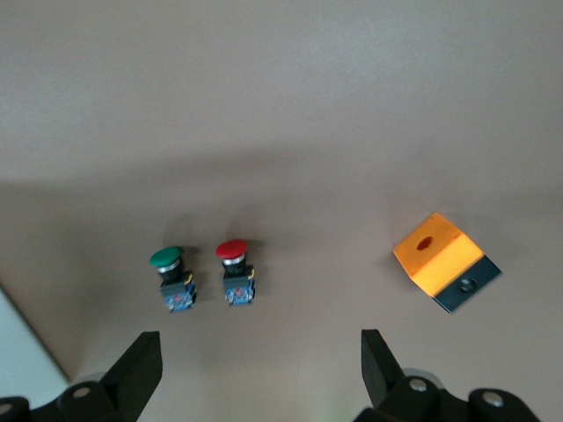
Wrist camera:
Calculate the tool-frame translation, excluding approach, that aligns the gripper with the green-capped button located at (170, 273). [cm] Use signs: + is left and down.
(12.8, 4.7)
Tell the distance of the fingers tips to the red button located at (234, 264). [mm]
254
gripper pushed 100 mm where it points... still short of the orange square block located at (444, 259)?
yep
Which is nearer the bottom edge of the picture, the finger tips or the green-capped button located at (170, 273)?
the finger tips
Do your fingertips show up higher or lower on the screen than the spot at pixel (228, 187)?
lower
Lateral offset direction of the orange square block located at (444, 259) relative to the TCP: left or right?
right
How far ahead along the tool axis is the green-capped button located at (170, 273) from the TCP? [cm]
25.7
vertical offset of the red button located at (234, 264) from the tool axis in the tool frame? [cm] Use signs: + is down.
3.2
